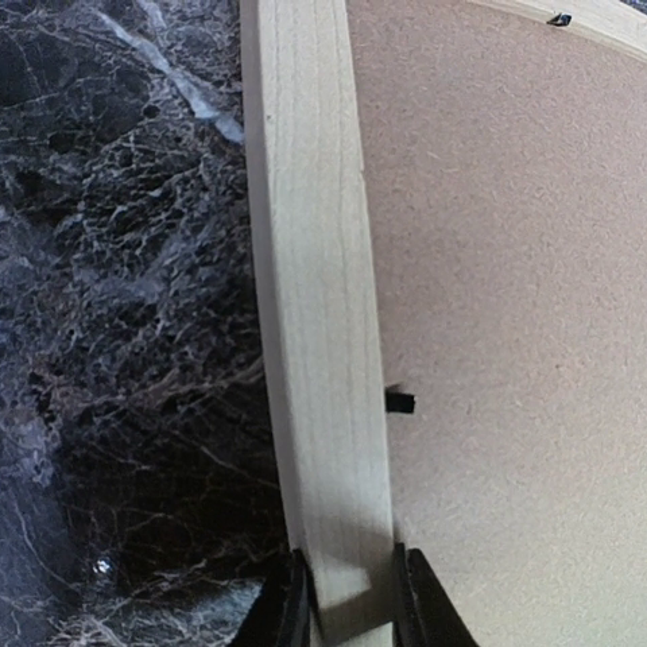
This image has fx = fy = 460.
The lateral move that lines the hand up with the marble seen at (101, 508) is 6 cm to the left.
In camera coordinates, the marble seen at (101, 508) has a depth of 9 cm.
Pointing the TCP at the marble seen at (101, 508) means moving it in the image up.
